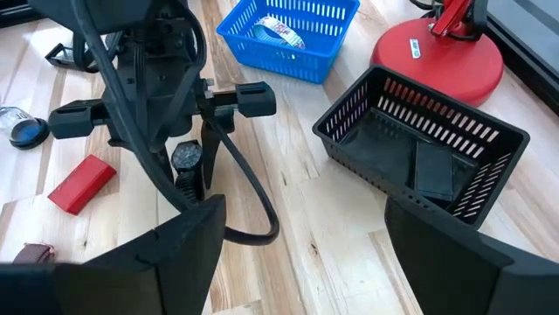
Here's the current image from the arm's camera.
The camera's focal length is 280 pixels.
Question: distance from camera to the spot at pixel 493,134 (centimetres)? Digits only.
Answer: 26

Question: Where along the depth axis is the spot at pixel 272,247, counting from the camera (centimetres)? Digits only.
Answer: 27

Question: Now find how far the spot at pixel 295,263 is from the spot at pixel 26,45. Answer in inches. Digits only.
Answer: 22

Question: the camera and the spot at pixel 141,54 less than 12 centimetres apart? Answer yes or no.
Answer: no

